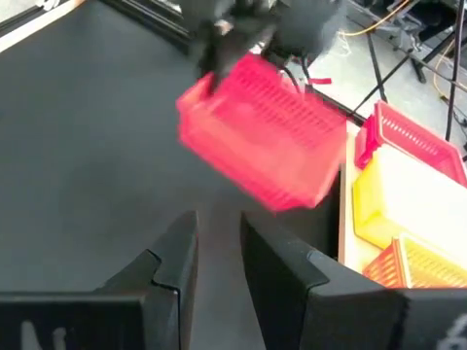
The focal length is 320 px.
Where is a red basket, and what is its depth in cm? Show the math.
Position in the image: (389, 127)
Edges: (359, 132), (458, 151)
Size in pixels = √((458 − 359)² + (151 − 132)²) = 101 px
Physical size ≈ 14.7 cm
Distance from the camera = focal length × physical size ÷ size in pixels = 320 × 14.7 ÷ 101 = 46.6 cm
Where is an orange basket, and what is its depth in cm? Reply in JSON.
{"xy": [422, 270], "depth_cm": 33.4}
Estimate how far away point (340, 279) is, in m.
0.06
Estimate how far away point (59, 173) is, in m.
0.33
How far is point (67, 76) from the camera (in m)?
0.42
